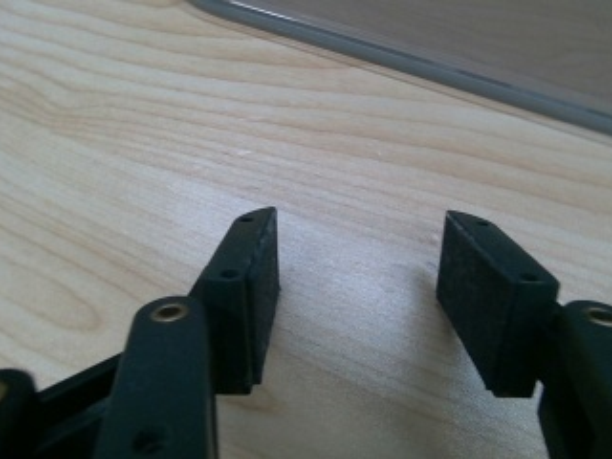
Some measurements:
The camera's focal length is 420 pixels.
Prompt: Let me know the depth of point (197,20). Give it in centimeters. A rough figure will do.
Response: about 17 centimeters

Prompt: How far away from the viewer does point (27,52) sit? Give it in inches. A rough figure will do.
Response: about 6 inches

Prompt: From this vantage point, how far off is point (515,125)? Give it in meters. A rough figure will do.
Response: about 0.14 meters

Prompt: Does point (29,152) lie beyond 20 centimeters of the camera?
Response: no

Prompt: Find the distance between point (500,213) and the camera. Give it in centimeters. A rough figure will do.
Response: about 12 centimeters

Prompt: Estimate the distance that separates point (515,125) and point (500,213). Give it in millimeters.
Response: about 38 millimeters

